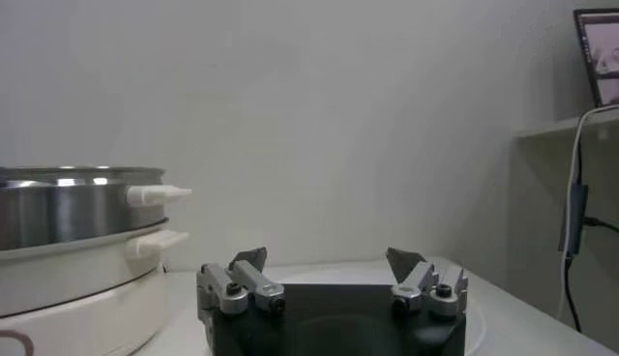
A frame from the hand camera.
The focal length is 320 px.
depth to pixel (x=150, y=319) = 38.9 cm
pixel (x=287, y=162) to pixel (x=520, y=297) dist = 65.7 cm
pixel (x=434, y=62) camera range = 73.5 cm
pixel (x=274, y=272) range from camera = 67.8 cm
